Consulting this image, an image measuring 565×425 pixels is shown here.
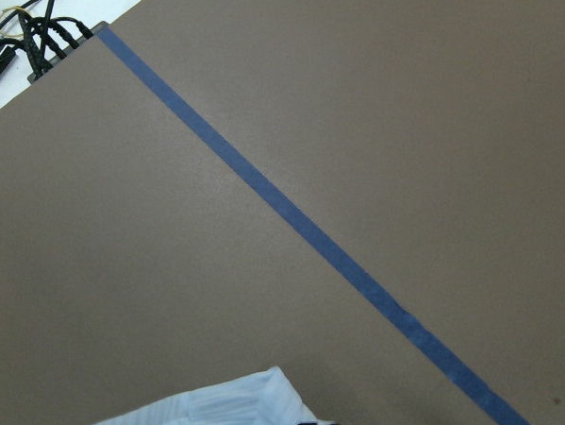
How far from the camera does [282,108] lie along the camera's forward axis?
0.268 metres

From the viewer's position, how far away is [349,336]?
214mm

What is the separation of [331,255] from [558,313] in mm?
111

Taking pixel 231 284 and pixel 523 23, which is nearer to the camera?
pixel 231 284

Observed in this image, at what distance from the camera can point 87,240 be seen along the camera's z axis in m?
0.250

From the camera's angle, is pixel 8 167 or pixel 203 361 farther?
pixel 8 167

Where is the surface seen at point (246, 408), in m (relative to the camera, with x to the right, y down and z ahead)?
(-0.017, 0.090, 0.201)

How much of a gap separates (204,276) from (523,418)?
6.51 inches

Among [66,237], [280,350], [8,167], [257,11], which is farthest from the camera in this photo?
[257,11]

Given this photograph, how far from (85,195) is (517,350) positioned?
0.811 ft

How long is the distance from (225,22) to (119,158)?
0.390 feet

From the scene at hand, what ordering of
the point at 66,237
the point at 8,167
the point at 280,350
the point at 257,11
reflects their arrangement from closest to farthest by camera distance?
the point at 280,350 → the point at 66,237 → the point at 8,167 → the point at 257,11

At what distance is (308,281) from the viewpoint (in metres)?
0.227

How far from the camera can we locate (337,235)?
0.234 metres

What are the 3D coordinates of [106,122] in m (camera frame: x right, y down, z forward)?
(-0.113, -0.058, 0.280)

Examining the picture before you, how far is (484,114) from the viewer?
0.251 metres

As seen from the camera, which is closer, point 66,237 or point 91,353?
point 91,353

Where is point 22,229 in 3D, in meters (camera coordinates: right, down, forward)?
(-0.154, 0.010, 0.258)

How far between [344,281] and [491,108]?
0.133 m

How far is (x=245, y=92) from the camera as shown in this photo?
0.276m

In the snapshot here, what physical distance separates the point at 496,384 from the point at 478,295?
0.041 meters

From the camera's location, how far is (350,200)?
24.1 cm

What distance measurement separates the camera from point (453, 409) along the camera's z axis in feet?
0.648
